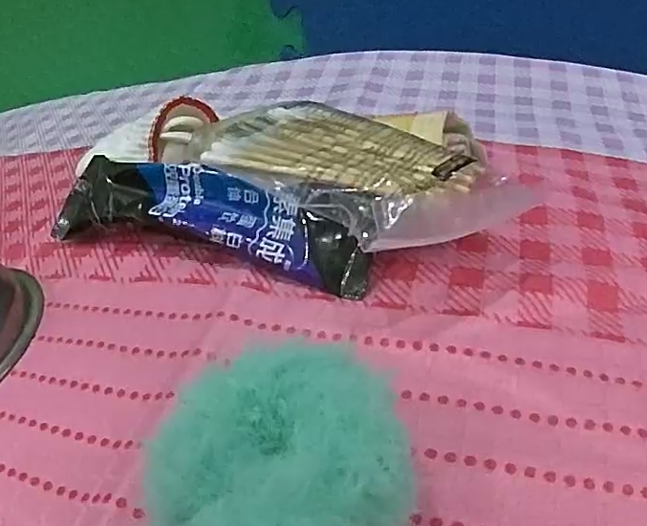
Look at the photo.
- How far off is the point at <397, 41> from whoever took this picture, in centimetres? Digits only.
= 45.8
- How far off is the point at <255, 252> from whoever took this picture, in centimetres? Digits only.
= 22.6
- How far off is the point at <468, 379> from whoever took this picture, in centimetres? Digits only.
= 17.0
